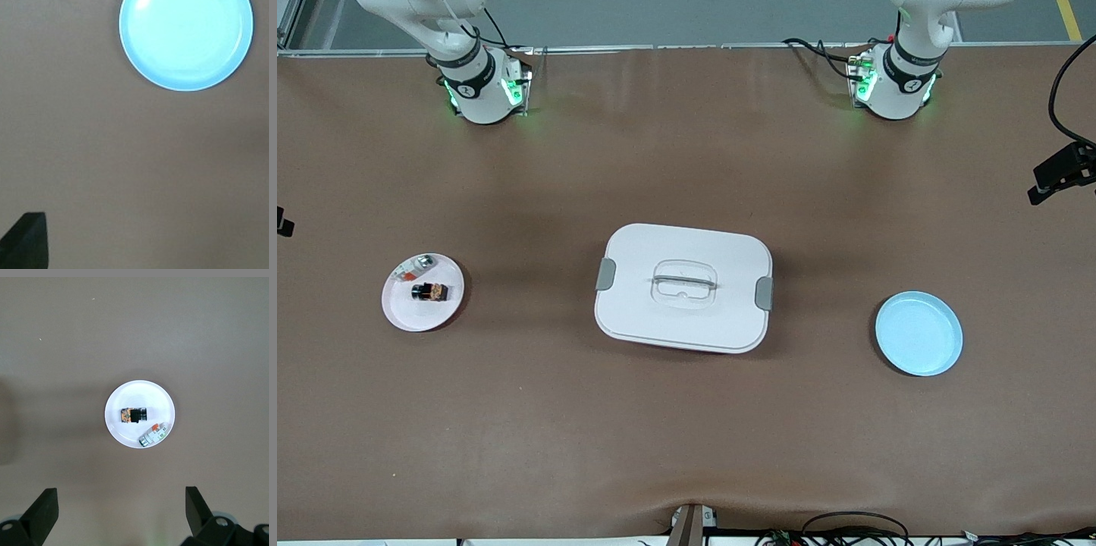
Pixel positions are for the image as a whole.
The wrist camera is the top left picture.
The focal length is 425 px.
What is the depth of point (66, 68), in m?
0.61
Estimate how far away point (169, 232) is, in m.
0.65
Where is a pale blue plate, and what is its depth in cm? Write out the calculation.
Location: (187, 25)
Endpoints: (119, 24), (254, 24)
Apparent size = 254 - 119 = 135 px
True size ≈ 18.8 cm
Distance from the camera = focal length × true size / apparent size = 425 × 18.8 / 135 = 59.2 cm
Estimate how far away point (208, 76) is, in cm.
60.9
